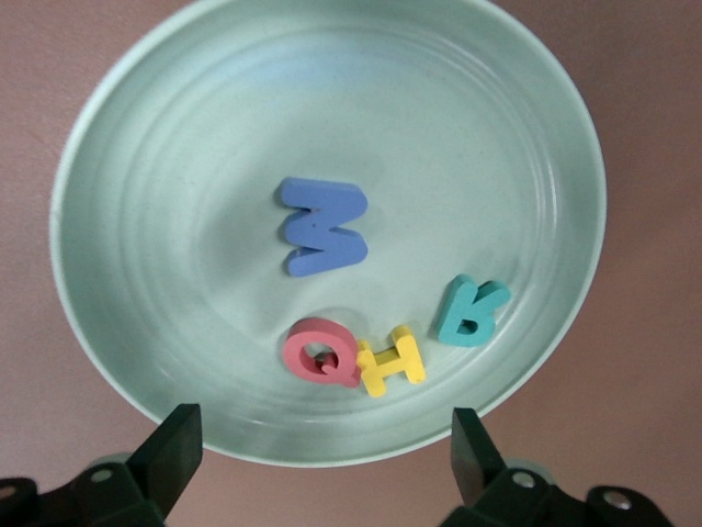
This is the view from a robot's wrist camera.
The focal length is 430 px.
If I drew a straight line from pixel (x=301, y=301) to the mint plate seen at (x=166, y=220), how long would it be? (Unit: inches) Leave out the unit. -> 2.5
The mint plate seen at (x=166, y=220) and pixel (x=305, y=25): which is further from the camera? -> mint plate seen at (x=166, y=220)
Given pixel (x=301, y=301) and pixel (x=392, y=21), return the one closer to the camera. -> pixel (x=392, y=21)
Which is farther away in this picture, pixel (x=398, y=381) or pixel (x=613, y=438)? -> pixel (x=613, y=438)
